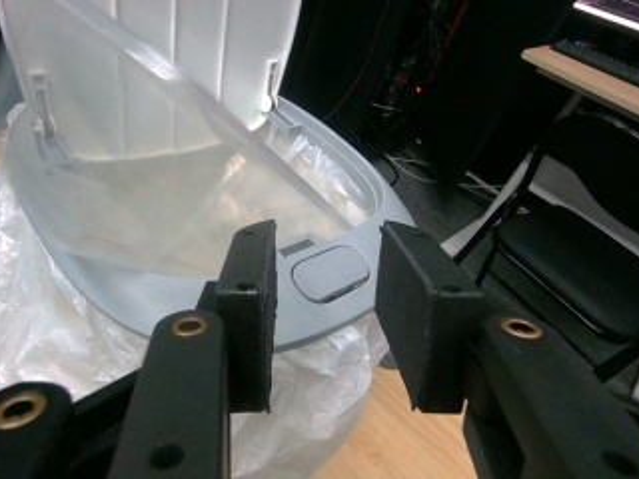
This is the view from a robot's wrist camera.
<question>which of the lid @ <162, 60> and the grey push button @ <328, 274> does the camera see from farther away</question>
<answer>The lid</answer>
<question>Judging by the image, how wide do you think the grey push button @ <328, 274> is? Report lengths in millimetres.</question>
<answer>Around 21 mm</answer>
